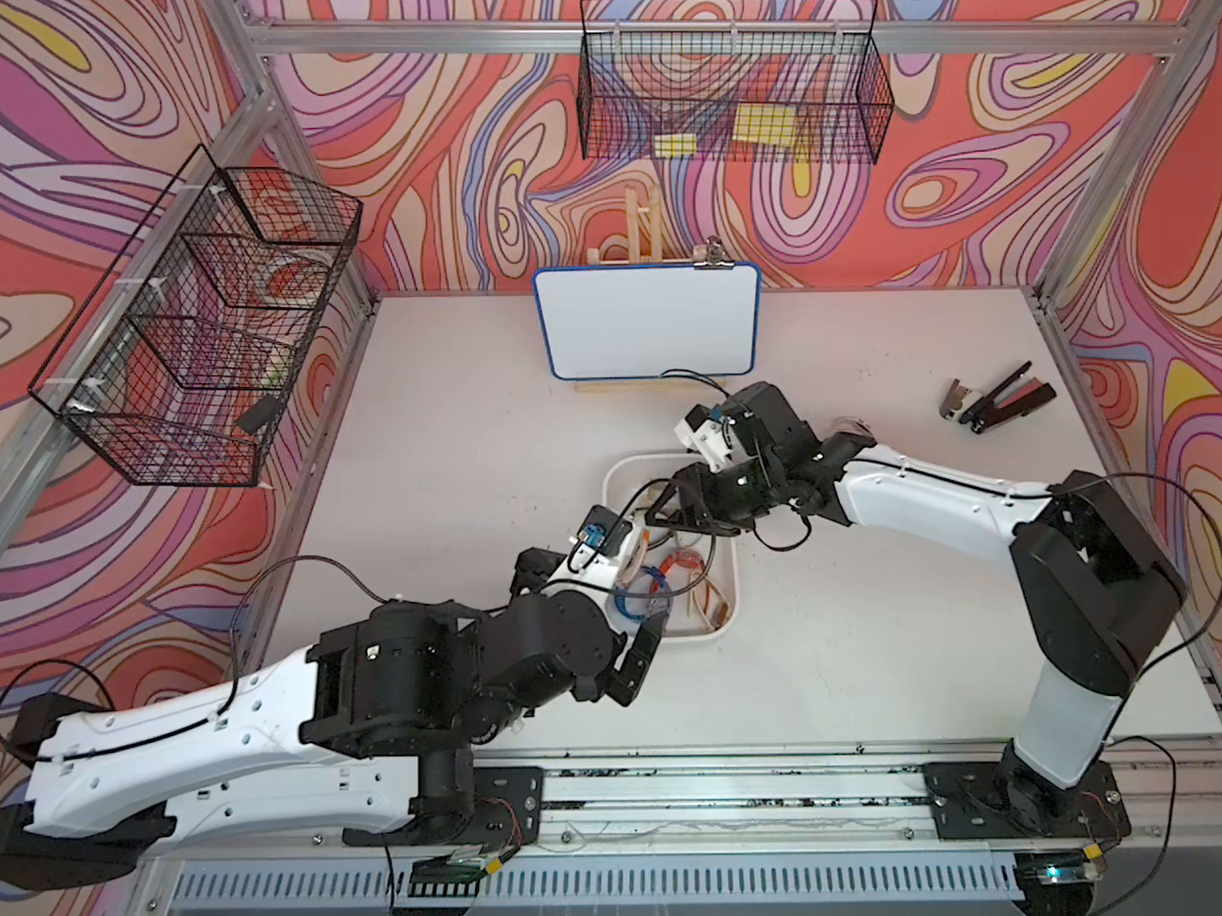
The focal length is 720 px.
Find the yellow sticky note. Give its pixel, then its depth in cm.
(774, 123), 91.3 cm
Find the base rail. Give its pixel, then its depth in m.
(834, 832), 0.742 m
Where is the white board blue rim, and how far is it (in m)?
(596, 322), 0.988 m
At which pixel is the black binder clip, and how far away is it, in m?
(714, 259), 0.917 m
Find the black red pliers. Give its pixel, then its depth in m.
(981, 410), 1.034 m
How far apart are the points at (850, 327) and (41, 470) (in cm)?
102.0
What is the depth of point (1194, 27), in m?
0.89
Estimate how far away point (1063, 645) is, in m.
0.50
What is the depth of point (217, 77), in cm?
88.3
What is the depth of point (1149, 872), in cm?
68.5
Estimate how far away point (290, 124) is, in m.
0.99
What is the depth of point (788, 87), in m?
0.99
